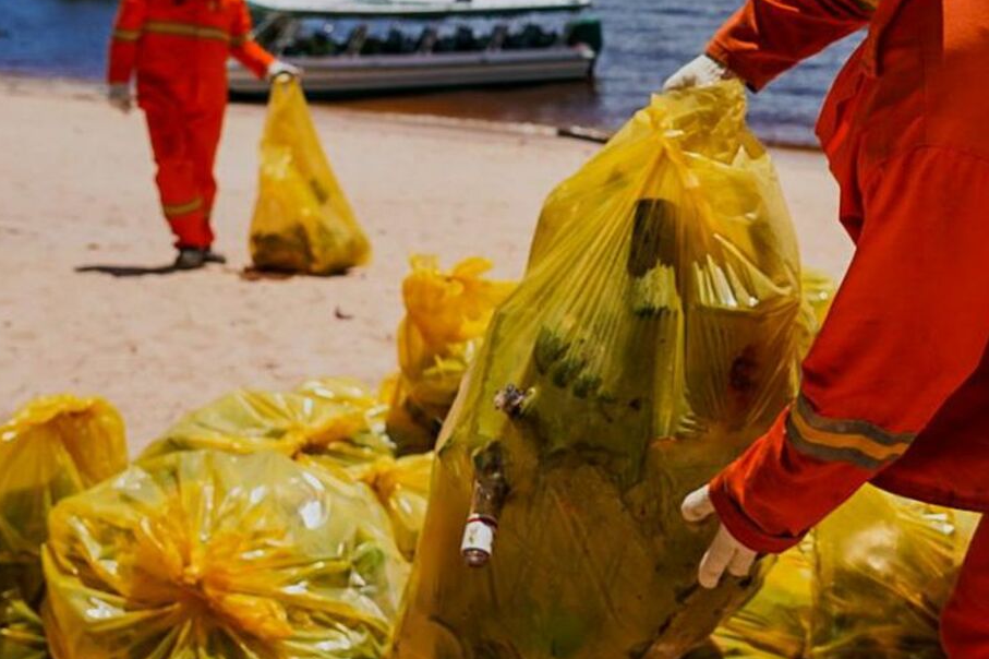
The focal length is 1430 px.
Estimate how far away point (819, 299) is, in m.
2.852
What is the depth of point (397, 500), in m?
2.803
